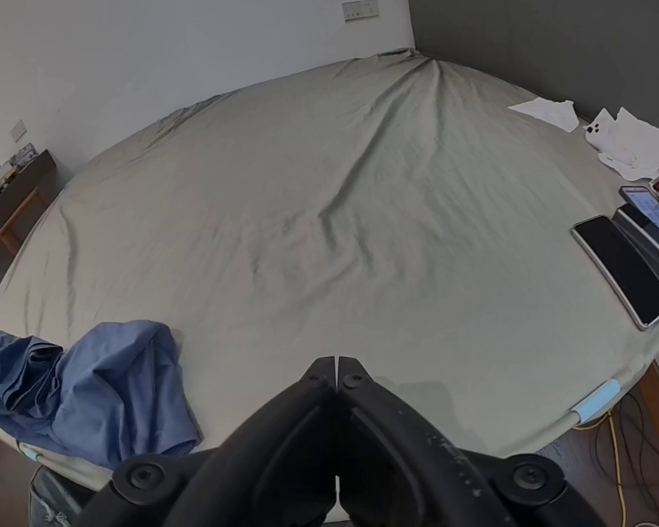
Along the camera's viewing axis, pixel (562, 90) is 0.42 m out.
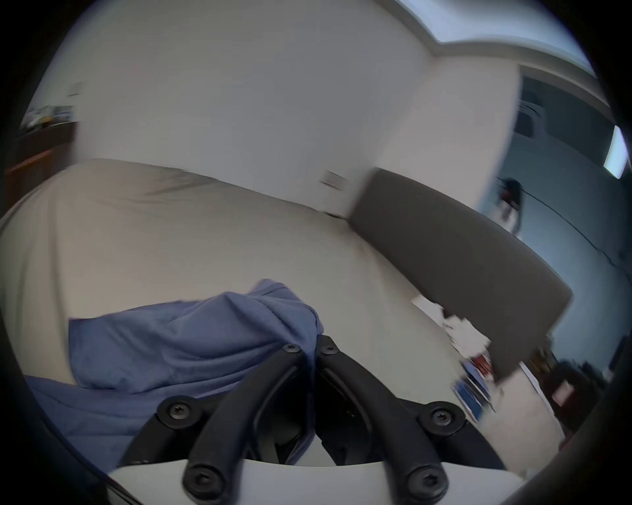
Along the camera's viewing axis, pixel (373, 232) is 1.15 m out.
